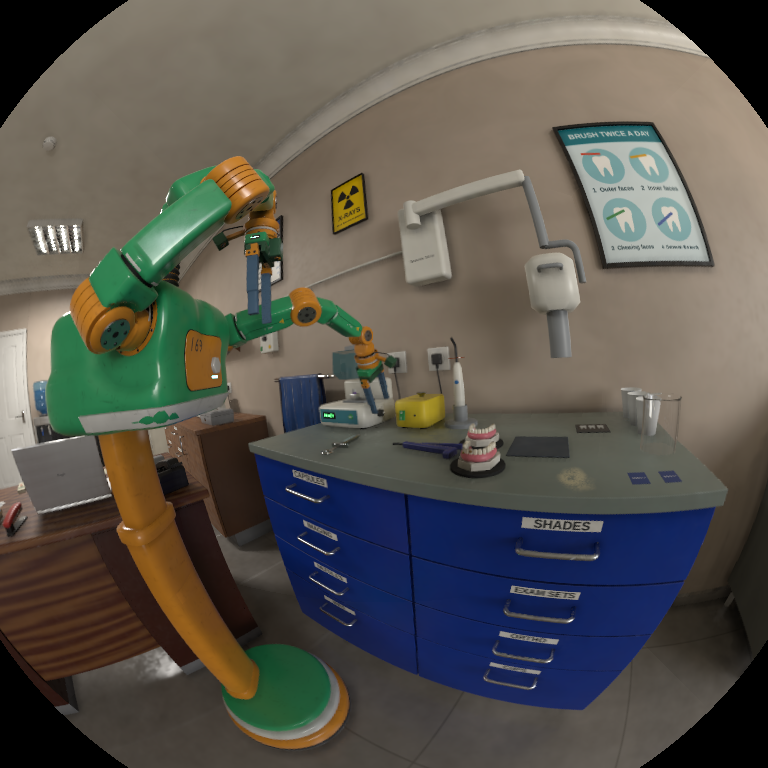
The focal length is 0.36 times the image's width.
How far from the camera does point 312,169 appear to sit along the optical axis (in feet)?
4.18

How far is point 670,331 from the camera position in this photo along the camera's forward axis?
51.4cm

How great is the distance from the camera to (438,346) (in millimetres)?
994

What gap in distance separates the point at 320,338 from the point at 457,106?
1.32 meters

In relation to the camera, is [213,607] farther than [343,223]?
No

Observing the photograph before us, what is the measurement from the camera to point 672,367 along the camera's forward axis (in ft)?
1.72

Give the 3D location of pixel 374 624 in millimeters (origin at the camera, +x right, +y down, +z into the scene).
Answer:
(-27, 692, 589)

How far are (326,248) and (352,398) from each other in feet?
2.65

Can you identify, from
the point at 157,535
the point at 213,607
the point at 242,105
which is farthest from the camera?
the point at 242,105

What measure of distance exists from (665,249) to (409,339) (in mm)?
1008

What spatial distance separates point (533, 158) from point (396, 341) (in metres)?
0.92

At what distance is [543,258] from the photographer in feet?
1.93

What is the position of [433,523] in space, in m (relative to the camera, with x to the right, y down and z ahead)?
(0.088, 0.248, 0.447)

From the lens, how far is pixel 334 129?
114.6 centimetres

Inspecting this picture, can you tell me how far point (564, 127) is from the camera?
53.9 centimetres

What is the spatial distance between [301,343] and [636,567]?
60.85 inches

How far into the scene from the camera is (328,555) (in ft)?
1.92

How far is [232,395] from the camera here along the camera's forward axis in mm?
2031

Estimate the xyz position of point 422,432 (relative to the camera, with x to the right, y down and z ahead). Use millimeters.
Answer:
(108, 136, 765)

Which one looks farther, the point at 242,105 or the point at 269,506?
the point at 242,105

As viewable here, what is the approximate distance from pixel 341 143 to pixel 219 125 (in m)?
0.83

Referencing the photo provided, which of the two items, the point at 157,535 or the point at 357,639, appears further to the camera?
the point at 357,639

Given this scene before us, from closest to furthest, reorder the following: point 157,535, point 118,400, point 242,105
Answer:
point 118,400, point 157,535, point 242,105
